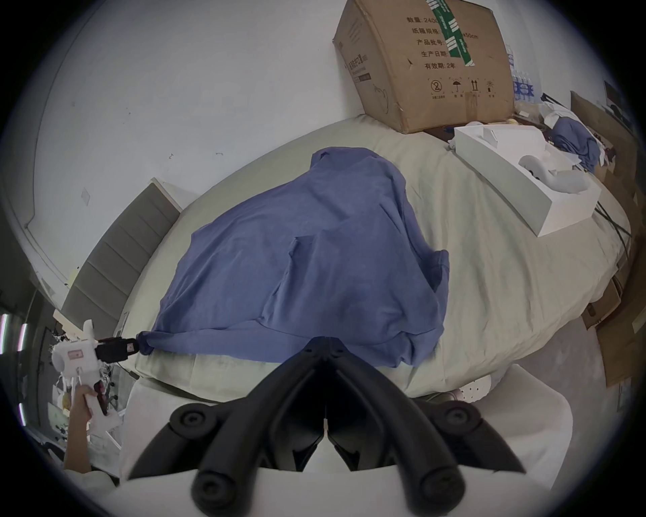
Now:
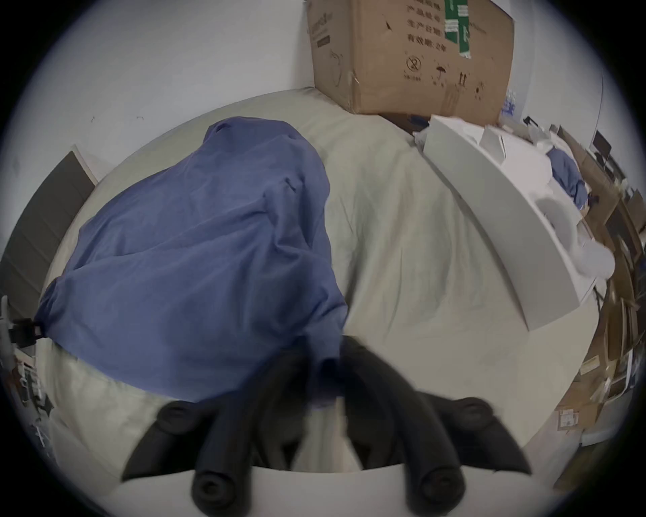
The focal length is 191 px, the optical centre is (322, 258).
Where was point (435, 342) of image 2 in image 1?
[470, 236]
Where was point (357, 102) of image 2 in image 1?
[406, 125]
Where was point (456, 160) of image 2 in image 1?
[473, 153]
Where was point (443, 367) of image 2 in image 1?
[477, 246]
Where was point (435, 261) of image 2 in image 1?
[465, 206]
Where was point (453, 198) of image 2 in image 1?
[475, 176]
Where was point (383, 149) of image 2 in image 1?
[430, 156]
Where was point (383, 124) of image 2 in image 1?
[427, 137]
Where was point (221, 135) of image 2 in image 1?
[326, 160]
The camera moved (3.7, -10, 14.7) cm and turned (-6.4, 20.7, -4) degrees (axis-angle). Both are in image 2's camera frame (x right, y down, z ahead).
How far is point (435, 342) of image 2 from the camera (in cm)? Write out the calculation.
Match in image 1: (470, 236)
Lens distortion: too large to triangulate
Estimated depth: about 10.6 cm
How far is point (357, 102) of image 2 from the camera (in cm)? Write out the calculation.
Match in image 1: (406, 125)
Lens distortion: too large to triangulate
Estimated depth: about 34.0 cm
